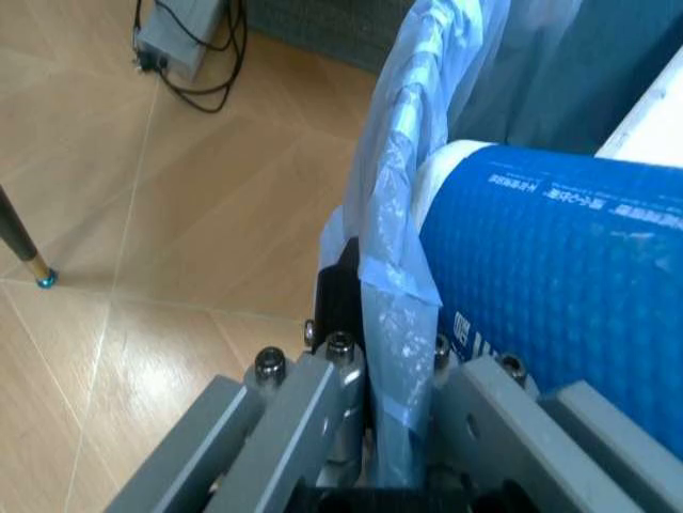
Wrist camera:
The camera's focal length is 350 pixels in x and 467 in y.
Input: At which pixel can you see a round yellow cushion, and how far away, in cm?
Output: Can't see any round yellow cushion
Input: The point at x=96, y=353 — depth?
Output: About 72.5 cm
